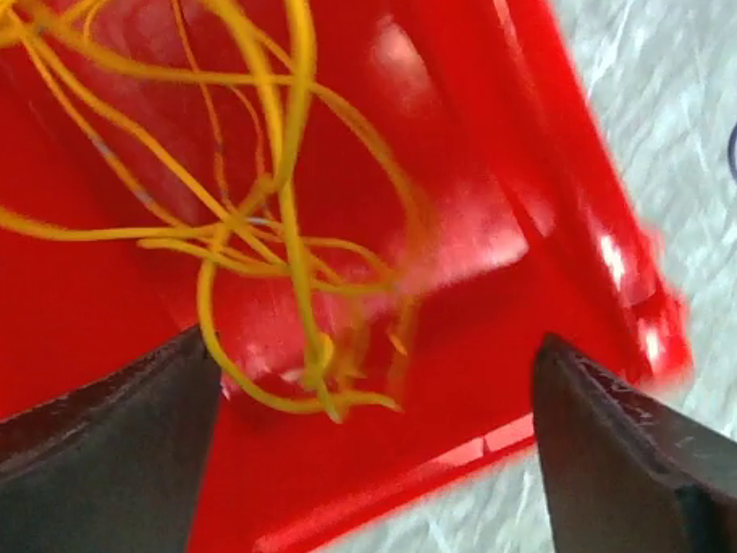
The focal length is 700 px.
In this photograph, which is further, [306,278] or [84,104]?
[306,278]

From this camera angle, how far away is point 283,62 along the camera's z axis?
190mm

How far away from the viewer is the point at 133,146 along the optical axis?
0.18m

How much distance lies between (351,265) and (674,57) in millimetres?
134

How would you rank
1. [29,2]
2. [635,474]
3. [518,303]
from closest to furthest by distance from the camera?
[635,474]
[29,2]
[518,303]

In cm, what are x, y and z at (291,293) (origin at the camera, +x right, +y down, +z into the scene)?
(-2.2, 0.5, 20.6)

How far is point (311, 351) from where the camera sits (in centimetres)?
21.1

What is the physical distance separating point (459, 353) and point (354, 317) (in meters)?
0.04

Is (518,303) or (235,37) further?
(518,303)

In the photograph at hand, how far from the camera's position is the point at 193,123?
187 millimetres

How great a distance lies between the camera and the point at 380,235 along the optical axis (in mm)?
211

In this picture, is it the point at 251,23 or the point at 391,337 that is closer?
the point at 251,23

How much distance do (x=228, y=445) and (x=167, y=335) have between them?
3.8 centimetres

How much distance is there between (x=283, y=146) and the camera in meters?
0.19

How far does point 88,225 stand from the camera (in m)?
0.18

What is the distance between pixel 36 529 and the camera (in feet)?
0.26

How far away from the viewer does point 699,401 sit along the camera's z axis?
10.62 inches

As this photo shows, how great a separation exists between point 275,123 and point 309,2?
0.04 m

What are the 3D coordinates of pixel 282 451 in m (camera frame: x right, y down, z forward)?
(-0.025, 0.051, 0.206)

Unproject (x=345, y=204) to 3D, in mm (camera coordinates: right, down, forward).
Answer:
(-7, -21, 206)

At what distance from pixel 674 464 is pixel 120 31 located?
0.16 m

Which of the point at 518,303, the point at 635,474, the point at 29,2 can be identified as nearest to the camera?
the point at 635,474

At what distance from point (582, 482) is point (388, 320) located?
4.56 inches
